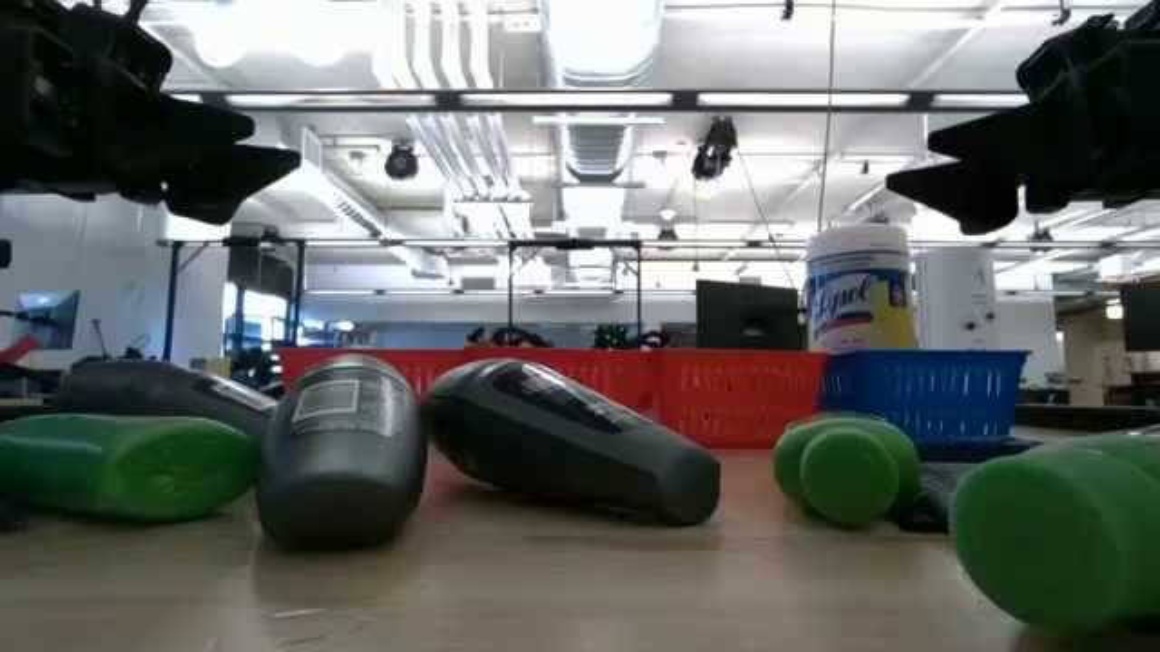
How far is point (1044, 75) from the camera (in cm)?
40.1
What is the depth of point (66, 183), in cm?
36.9
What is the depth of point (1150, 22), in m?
0.354
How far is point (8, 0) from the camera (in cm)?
37.2
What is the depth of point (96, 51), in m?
0.360
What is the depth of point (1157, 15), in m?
0.388
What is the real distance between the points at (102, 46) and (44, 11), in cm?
7.7
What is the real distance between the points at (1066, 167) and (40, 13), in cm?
64.1
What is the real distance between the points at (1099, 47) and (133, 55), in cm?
60.5
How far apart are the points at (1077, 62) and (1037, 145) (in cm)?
8.1
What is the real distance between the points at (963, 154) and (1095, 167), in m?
0.064
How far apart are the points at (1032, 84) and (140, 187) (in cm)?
61.4
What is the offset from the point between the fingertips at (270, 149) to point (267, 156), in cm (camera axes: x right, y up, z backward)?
-1.8, 0.4, -3.0
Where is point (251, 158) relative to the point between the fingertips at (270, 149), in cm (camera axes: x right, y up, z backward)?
-3.1, 0.3, -3.2
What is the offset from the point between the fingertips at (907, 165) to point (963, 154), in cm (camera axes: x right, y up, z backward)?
0.8, -0.6, 4.7
